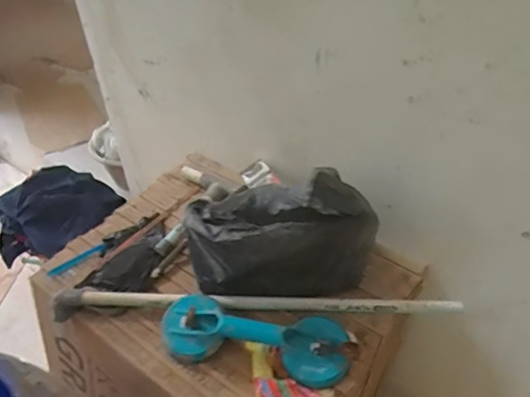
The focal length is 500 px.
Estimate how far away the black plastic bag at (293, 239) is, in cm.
81.5
